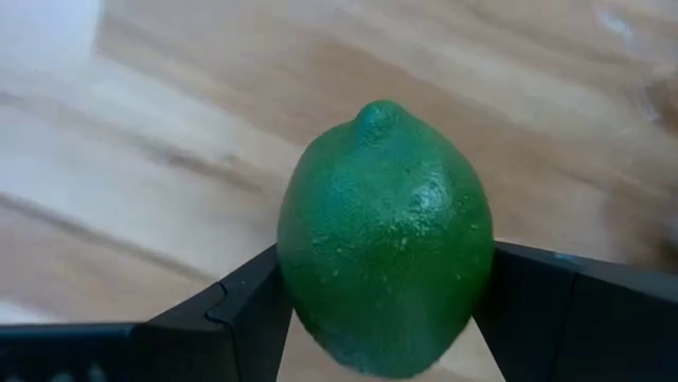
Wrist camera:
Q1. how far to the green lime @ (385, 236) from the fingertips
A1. That's about 4.1 centimetres.

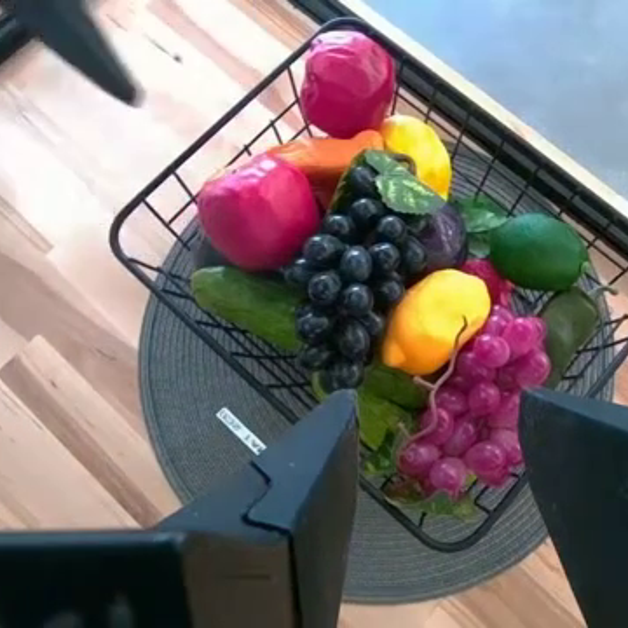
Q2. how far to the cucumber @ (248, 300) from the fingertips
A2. That's about 24.8 centimetres.

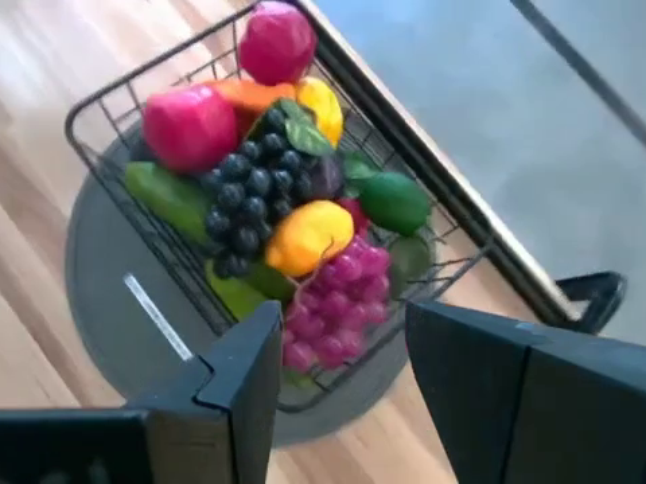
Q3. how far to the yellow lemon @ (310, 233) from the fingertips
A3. That's about 20.2 centimetres.

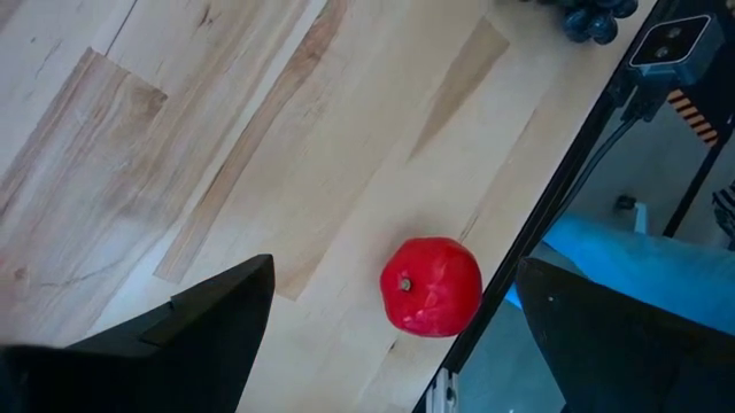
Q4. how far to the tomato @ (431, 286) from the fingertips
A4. That's about 12.3 centimetres.

